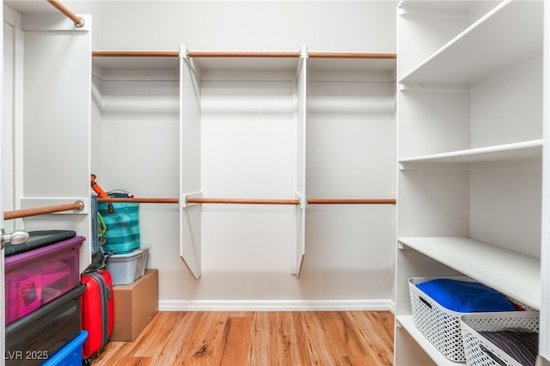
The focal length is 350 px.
The Euclidean distance from the red suitcase seen at (97, 311) to the cardboard box seen at (135, 306) measures 0.27 m.
Between the cardboard box seen at (135, 306) and the white vertical shelf divider seen at (56, 122), the one that comes first in depth is the white vertical shelf divider.
The estimated length of the wooden closet rod seen at (234, 53) is 1.98 m.
The maximum extent of the white vertical shelf divider seen at (56, 122) is roughly 1.46 m.
The white vertical shelf divider seen at (56, 122) measures 0.37 m across.
The white vertical shelf divider seen at (56, 122) lies at a distance from the wooden closet rod seen at (234, 53) of about 1.14 m.
The longest visible dimension of the cardboard box seen at (135, 306) is 0.51 m.
